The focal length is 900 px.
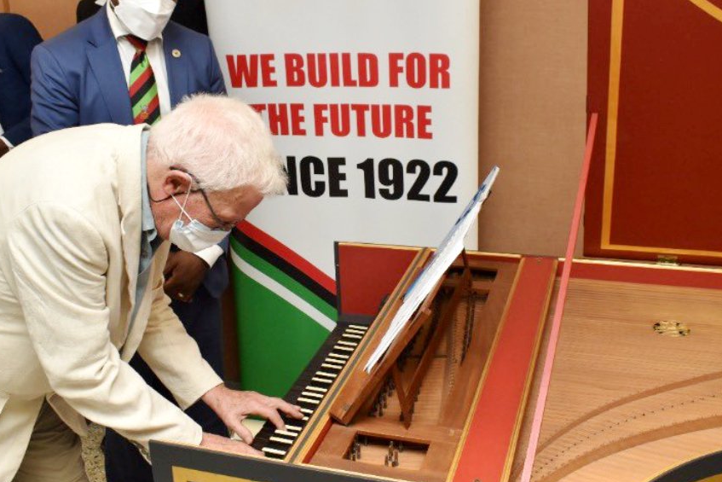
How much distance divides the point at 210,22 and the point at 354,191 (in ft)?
2.31

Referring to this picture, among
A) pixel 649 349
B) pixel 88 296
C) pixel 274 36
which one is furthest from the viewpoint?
pixel 274 36

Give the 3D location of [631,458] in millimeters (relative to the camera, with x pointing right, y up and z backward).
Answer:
(449, -361, -1514)

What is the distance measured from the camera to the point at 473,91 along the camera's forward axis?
8.63ft

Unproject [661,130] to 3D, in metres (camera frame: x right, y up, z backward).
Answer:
(0.69, 0.25, -2.10)

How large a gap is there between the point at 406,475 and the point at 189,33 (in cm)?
154

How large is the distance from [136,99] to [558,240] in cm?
137

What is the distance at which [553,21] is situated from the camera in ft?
8.76

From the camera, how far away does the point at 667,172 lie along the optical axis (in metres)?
2.14

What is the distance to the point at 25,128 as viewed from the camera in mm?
2858

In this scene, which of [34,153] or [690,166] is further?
[690,166]

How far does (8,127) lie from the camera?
3.00m

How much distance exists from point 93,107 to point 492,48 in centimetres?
120

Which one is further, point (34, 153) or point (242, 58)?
point (242, 58)

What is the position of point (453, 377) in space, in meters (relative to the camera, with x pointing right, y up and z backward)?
(0.18, -0.26, -1.75)

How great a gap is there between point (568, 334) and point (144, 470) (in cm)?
115

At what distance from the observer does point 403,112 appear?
272cm

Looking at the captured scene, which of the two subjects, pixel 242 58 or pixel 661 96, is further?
pixel 242 58

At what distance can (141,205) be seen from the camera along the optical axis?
149 cm

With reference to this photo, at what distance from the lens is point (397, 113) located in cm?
273

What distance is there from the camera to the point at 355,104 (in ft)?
9.08

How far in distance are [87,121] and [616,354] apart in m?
1.43

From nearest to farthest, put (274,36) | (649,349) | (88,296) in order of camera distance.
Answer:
1. (88,296)
2. (649,349)
3. (274,36)
